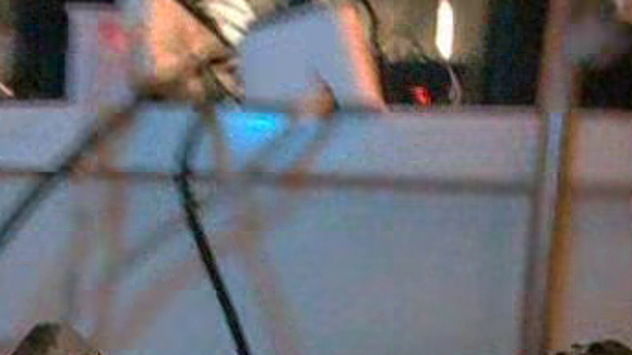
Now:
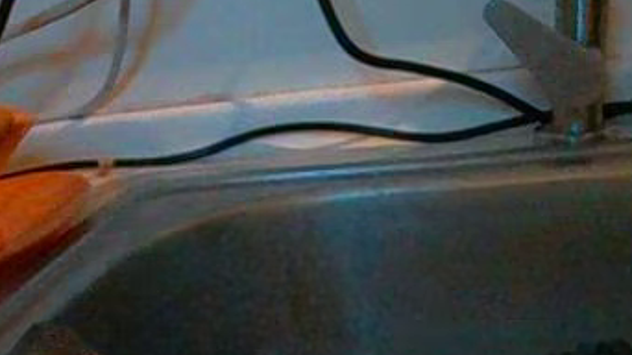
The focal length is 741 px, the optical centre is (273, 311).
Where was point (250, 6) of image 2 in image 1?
[195, 353]
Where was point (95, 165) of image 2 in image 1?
out of view
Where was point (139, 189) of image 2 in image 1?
out of view
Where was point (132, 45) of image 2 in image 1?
out of view
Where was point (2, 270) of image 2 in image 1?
out of view
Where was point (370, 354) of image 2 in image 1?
out of view
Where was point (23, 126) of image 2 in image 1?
out of view
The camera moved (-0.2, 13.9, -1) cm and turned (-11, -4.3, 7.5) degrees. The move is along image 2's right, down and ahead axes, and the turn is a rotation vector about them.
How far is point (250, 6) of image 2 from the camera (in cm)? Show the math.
In image 1: (195, 353)
Lens distortion: small
Corrected for the turn = (195, 353) rotated by (11, 4.3, -7.5) degrees = (247, 217)
Disparity in y = 217 - 6 = 211 px
Pixels from centre = 217 - 311 = -94 px
Depth = (focal length * move down - pixels from centre * move ahead) / disparity = (741 * 13.9 - (-94) * (-1)) / 211 = (10299.9 - 94) / 211 = 10205.9 / 211 = 48.4 cm
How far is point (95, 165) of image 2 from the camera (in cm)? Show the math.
In image 1: out of view, so can't triangulate
Depth by eye: about 51.1 cm
